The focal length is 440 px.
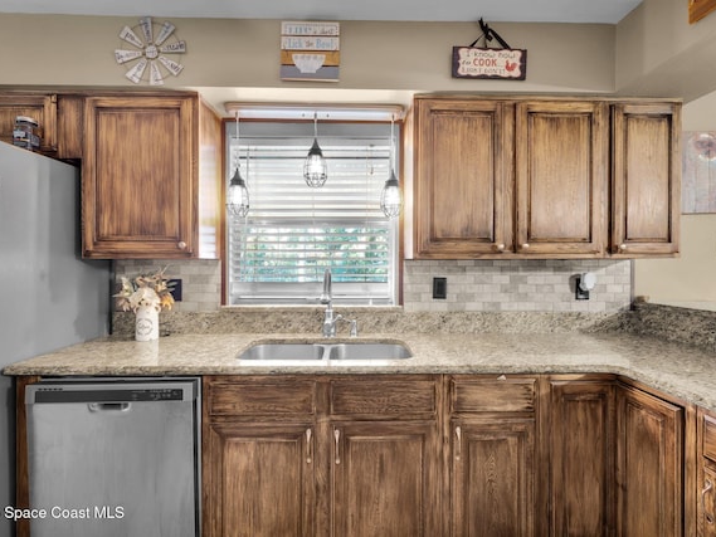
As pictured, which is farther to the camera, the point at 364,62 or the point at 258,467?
the point at 364,62

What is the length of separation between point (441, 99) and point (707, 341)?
1689 mm

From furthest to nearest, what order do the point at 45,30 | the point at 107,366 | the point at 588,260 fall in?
the point at 588,260 > the point at 45,30 > the point at 107,366

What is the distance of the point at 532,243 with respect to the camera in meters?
2.20

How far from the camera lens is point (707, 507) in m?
1.37

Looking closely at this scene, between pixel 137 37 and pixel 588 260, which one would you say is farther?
pixel 588 260

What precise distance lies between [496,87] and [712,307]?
148 cm

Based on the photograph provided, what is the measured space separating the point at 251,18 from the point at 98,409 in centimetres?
187

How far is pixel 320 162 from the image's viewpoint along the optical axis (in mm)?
2331

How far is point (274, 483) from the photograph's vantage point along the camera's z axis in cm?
177

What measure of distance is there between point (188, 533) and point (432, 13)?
2.51 m

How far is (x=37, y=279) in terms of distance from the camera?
6.12 feet

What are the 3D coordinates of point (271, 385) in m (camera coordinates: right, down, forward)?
(-0.35, 0.48, 1.79)

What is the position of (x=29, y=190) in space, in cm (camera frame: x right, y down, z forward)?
(-137, -33, 182)

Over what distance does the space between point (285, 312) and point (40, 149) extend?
1.43m

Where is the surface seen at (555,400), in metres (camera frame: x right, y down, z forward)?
(0.82, 0.55, 1.82)

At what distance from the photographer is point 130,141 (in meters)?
2.11

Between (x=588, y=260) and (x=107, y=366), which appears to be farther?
(x=588, y=260)

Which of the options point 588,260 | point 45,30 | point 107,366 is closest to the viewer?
point 107,366

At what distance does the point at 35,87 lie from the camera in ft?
6.92

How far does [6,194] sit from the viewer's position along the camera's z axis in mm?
1700

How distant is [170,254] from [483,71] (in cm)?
178

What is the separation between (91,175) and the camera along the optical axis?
2098 mm
